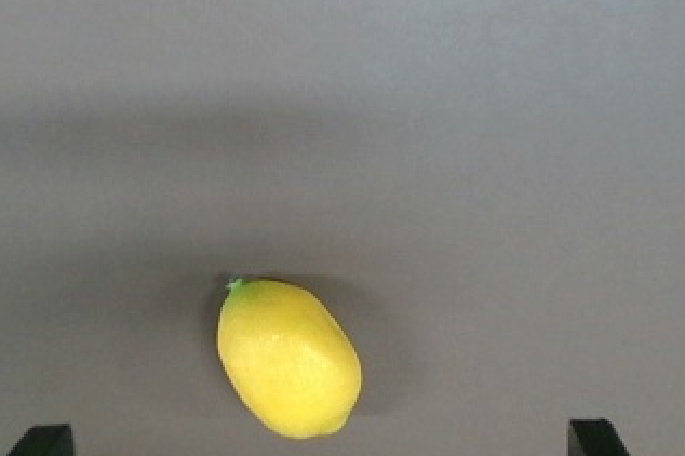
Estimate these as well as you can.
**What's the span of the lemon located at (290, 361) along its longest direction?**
Around 3.6 inches

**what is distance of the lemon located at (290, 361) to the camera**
Around 16.2 inches

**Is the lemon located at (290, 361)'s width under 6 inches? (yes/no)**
Yes

